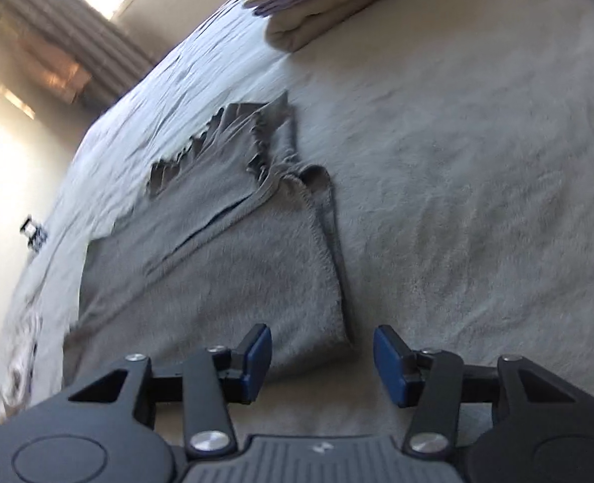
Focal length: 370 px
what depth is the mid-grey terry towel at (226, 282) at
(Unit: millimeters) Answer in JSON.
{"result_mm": 250}
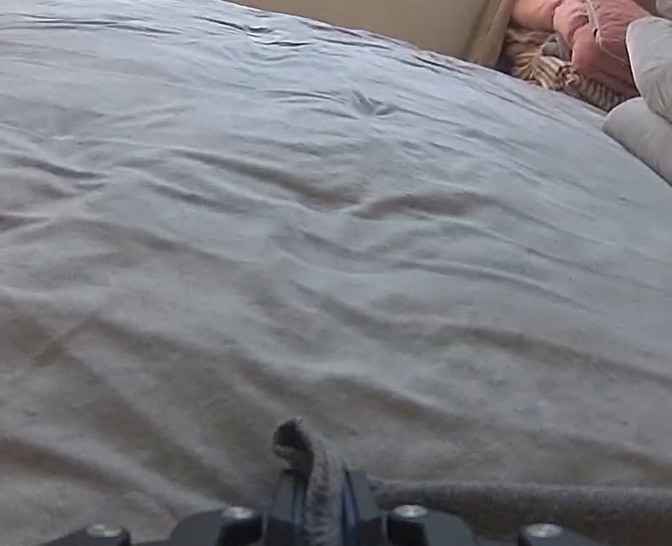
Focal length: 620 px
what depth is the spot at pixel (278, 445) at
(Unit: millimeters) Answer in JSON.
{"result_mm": 173}
